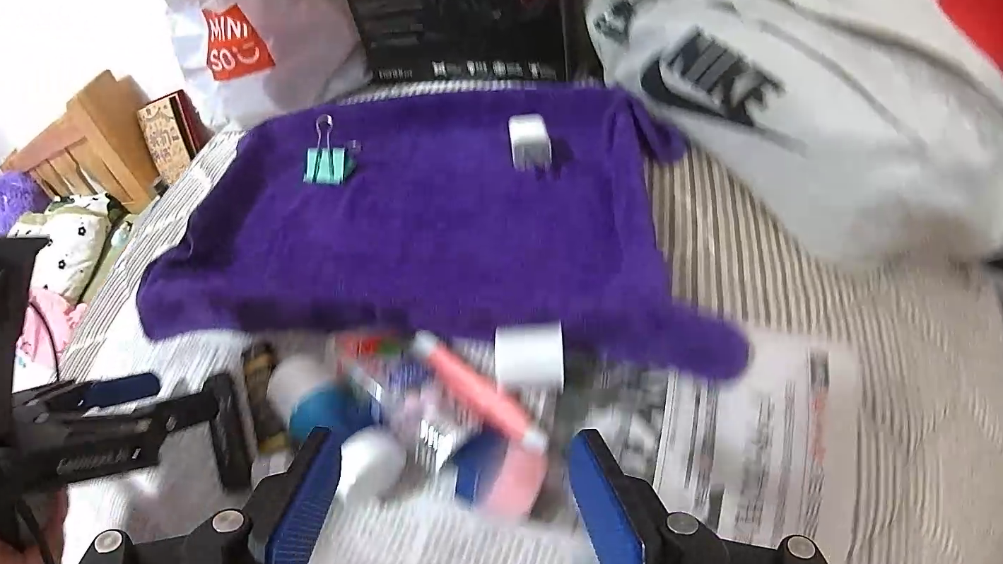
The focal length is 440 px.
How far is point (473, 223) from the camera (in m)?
0.274
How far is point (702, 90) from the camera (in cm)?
22.7
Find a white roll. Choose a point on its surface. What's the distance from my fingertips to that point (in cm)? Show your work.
Where the fingertips would meet: pixel (458, 444), depth ≈ 12.9 cm
White roll: pixel (526, 352), depth ≈ 19.3 cm
Forward = object depth − fingertip depth = 19.3 − 12.9 = 6.4 cm
Right of the fingertips ≈ 3.1 cm
Down from the fingertips ≈ -2.4 cm
Total distance = √(forward² + right² + down²) = √(6.4² + 3.1² + (-2.4)²) = 7.5 cm
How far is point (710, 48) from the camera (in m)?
0.206
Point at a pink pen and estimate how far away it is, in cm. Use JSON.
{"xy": [482, 394], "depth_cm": 20.3}
